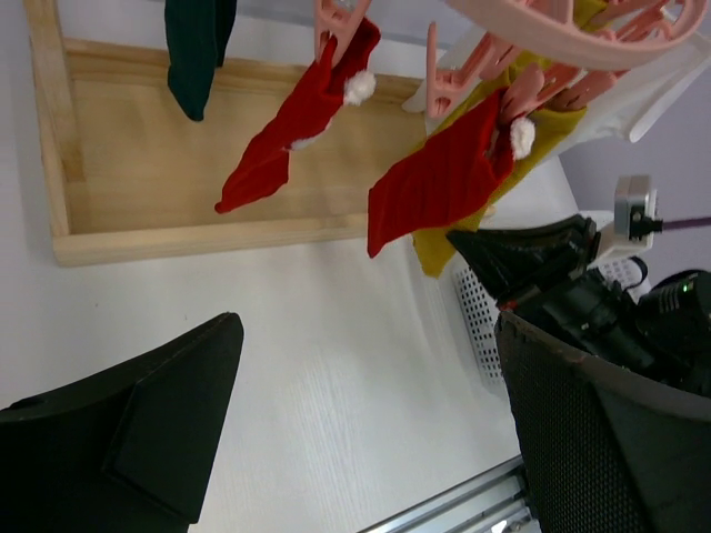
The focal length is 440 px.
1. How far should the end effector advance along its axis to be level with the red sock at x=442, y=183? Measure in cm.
Something like 16.2 centimeters.
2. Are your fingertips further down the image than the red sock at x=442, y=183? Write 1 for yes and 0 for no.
1.
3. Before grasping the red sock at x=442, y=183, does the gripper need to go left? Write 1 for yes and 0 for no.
0
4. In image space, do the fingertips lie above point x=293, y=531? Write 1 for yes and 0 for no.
1.
